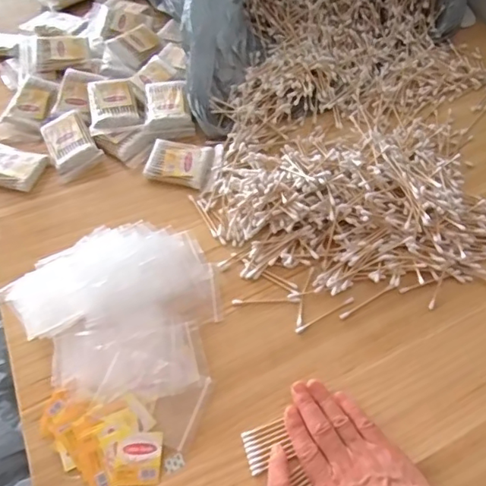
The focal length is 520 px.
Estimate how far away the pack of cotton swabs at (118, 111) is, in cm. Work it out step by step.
Endpoints: (115, 79), (115, 133)
Physical size ≈ 6.9 cm
Size in pixels = 133 - 79 = 54 px
Distance = focal length × physical size / size in pixels = 520 × 6.9 / 54 = 66.4 cm
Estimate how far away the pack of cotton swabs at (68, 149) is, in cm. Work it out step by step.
Endpoints: (54, 119), (85, 170)
Physical size ≈ 7.4 cm
Size in pixels = √((85 - 54)² + (170 - 119)²) = 60 px
Distance = focal length × physical size / size in pixels = 520 × 7.4 / 60 = 64.1 cm
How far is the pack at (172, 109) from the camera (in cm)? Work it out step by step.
Endpoints: (170, 81), (170, 139)
Physical size ≈ 7.4 cm
Size in pixels = 139 - 81 = 58 px
Distance = focal length × physical size / size in pixels = 520 × 7.4 / 58 = 66.3 cm
